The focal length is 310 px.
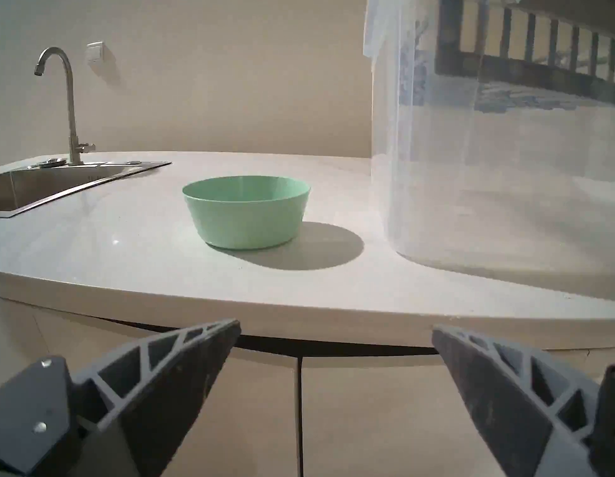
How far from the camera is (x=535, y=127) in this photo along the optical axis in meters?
0.18

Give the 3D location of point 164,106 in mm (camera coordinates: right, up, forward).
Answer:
(-563, 511, 1168)

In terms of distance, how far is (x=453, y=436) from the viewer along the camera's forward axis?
19.7 cm

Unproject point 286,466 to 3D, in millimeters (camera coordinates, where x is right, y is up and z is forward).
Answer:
(-18, -179, 223)

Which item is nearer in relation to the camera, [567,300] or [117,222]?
[567,300]

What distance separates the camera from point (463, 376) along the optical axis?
0.09m

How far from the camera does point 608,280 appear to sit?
213 mm

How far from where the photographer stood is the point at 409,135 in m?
0.21

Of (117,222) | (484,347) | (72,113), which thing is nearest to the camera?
(484,347)

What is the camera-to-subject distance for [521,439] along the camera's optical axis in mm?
58

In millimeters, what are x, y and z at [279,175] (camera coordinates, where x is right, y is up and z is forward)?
(-60, 134, 646)

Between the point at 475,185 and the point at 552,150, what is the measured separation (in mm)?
61

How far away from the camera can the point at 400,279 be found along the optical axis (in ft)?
0.73

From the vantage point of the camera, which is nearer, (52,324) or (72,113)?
(52,324)

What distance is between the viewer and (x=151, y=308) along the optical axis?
0.21 meters

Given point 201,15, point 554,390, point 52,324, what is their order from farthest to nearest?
point 201,15 → point 52,324 → point 554,390

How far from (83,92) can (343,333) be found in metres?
1.54

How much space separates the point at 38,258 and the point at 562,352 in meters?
0.42

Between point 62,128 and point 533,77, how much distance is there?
169.8 centimetres

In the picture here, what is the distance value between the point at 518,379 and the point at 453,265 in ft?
0.62

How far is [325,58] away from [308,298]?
108.0cm

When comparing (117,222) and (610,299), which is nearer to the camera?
(610,299)

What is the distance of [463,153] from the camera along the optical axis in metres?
0.20
